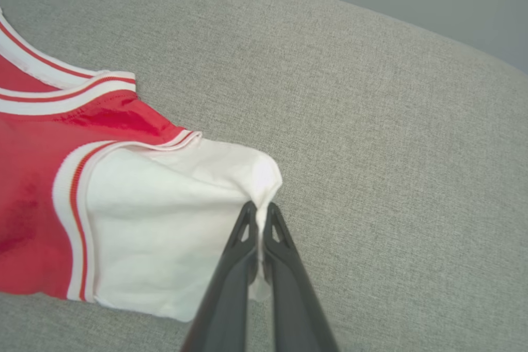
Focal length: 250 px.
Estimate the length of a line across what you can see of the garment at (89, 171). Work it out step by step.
Actual size ≈ 15.6 cm
Edges: (70, 299), (104, 71)
Apparent size = √((104 - 70)² + (299 - 71)²) = 231 px
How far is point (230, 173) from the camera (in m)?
0.112
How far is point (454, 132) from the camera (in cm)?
20.9
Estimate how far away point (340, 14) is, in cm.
24.3
